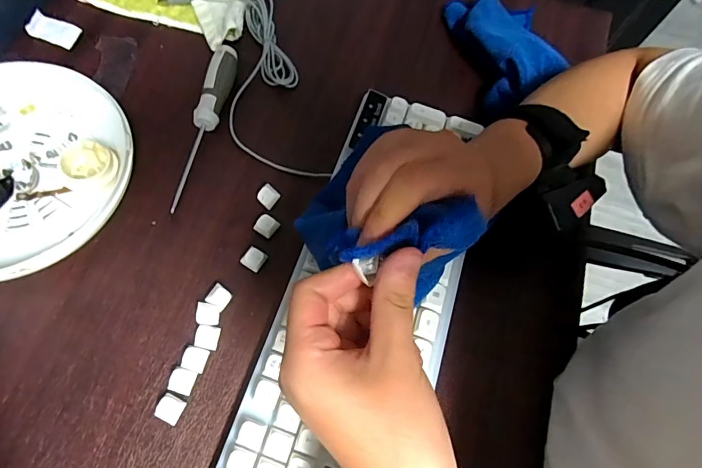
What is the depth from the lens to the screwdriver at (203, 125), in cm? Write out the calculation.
Edges: (226, 44), (174, 214)
True size parallel to the image plane ≈ 16.6 cm
Size in the image = √((226 - 174)² + (214 - 44)²) = 178 px
Focal length ≈ 420 px
Distance from the camera = focal length · true size / size in the image = 420 · 16.6 / 178 = 39.2 cm
